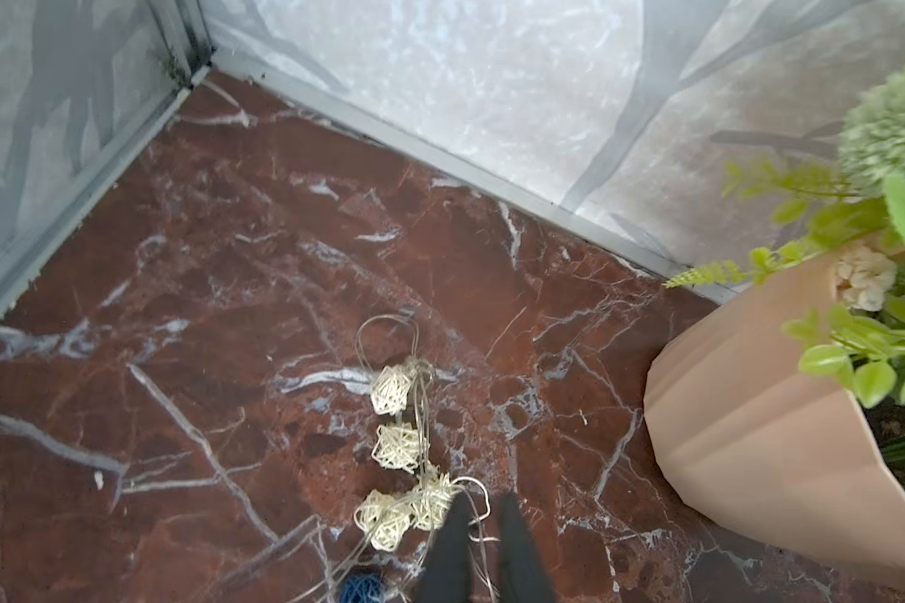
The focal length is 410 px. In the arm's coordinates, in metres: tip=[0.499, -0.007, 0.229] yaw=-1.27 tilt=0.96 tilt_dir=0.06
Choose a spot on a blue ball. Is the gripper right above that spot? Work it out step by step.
Blue ball: pixel (361, 599)
Spot straight below the gripper: (386, 499)
Error right in the picture ≈ -0.010 m
Error up in the picture ≈ -0.049 m
Picture right, in the arm's axes = (cos(yaw), sin(yaw)) = (cos(-1.27), sin(-1.27)) = (0.296, -0.955)
Picture up, in the arm's axes = (-sin(yaw), cos(yaw)) = (0.955, 0.296)
Move = error right * picture right + error up * picture up = -0.010 * (0.296, -0.955) + (-0.049) * (0.955, 0.296) = (-0.050, -0.005) m
Goal = tip + move = (0.499, -0.007) + (-0.050, -0.005) = (0.449, -0.012) m
Length of the move = sqrt((-0.050)^2 + (-0.005)^2) = 0.050 m
Lined up (within 0.02 m)? 0.050 >= 0.02, so no
